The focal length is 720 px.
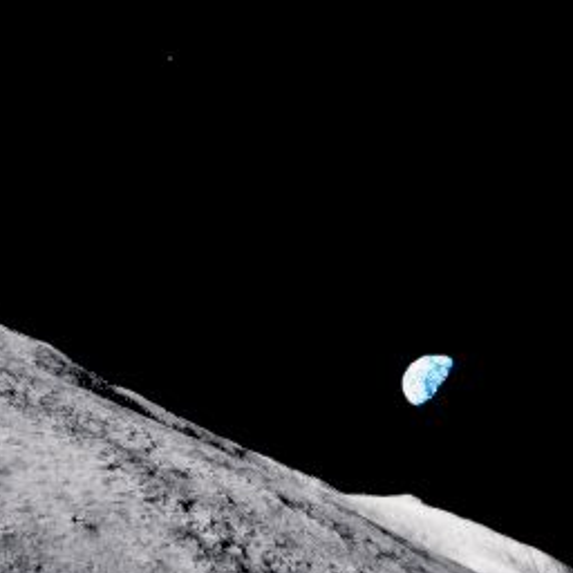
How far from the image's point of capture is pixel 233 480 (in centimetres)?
5734

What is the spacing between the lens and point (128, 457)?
44141 millimetres

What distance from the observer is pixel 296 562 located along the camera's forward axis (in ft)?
110

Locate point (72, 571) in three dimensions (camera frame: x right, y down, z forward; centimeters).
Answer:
(-565, 796, 1985)

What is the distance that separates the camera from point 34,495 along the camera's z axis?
2585 centimetres

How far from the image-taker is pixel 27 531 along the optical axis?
853 inches

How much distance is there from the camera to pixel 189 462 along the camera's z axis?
55.9 metres

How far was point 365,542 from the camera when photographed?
5620 cm

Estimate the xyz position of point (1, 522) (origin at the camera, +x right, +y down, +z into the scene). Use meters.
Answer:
(-7.96, 7.02, 21.50)

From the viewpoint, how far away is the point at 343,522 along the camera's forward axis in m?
63.8

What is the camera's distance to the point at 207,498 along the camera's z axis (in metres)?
41.6
